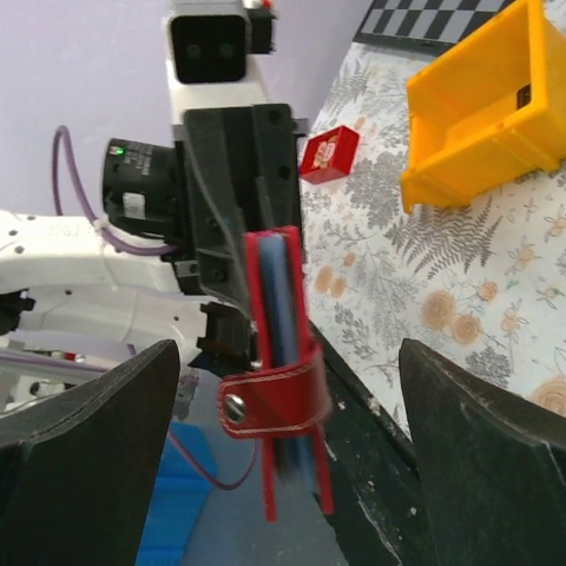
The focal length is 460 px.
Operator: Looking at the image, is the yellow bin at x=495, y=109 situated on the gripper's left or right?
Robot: Should be right.
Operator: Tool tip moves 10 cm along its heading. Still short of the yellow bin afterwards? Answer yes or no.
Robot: Yes.
